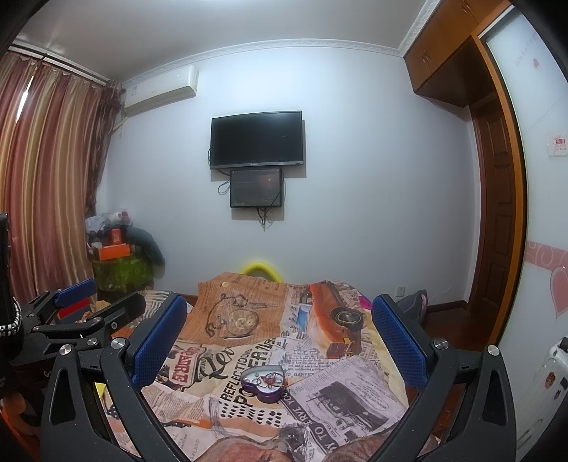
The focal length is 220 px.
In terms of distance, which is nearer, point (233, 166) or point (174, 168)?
point (233, 166)

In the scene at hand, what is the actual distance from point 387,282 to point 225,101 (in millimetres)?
2051

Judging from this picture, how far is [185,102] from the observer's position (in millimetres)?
1618

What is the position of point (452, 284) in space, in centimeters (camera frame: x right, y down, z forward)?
(169.3, 47.3, 157.2)

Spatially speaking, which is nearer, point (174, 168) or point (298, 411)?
point (298, 411)

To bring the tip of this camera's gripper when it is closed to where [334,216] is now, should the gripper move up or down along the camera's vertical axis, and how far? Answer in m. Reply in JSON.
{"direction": "up", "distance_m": 0.172}

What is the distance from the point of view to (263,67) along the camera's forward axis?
4.945ft

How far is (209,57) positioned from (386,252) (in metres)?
2.399

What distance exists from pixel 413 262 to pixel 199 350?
171.8 cm

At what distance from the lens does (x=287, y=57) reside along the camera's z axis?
1.470 metres

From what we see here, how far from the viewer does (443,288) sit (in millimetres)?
1590

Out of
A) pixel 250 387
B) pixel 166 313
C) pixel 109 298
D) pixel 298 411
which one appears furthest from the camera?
pixel 109 298

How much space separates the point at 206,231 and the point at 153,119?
1.252 m

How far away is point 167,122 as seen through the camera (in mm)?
1658

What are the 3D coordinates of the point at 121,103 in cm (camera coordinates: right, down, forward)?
(-172.3, -146.6, 165.2)

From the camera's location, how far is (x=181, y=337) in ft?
2.295

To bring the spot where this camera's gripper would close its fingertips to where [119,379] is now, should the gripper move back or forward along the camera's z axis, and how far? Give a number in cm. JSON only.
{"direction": "back", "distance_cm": 7.7}

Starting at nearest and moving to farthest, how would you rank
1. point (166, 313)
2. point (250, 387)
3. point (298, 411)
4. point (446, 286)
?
1. point (166, 313)
2. point (298, 411)
3. point (250, 387)
4. point (446, 286)

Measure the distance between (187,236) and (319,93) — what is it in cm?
162.0

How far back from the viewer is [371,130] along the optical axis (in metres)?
1.489

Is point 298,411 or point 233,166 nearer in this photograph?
point 298,411

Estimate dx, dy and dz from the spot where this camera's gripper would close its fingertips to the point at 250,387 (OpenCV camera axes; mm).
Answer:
(-58, 288, 255)

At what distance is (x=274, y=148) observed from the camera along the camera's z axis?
152.8cm

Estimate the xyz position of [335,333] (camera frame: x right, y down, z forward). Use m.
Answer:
(0.224, 0.374, 0.758)

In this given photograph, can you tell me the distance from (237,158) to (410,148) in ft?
4.636

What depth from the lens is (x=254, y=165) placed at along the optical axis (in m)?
1.558

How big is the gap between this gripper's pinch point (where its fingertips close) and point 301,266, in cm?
158.7
